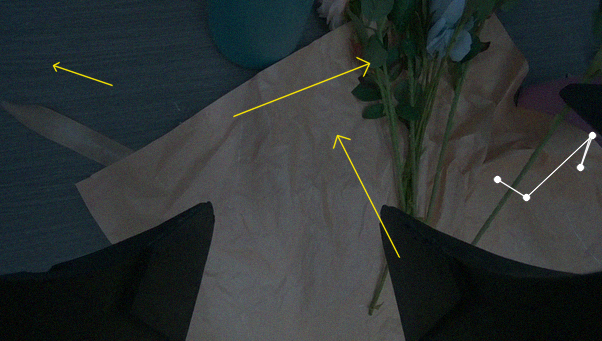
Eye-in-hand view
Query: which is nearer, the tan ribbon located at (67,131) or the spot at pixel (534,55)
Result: The tan ribbon located at (67,131).
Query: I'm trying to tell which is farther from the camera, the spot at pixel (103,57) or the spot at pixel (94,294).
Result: The spot at pixel (103,57).
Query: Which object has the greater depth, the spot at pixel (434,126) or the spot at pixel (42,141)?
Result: The spot at pixel (434,126).
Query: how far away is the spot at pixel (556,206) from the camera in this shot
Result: 402 millimeters.
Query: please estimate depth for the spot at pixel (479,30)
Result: 349 millimeters.
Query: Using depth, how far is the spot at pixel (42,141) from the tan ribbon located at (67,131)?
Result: 26 millimeters.
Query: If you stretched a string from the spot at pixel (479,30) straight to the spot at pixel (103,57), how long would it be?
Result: 408 millimeters.
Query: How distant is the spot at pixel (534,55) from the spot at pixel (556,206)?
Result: 209 millimeters.
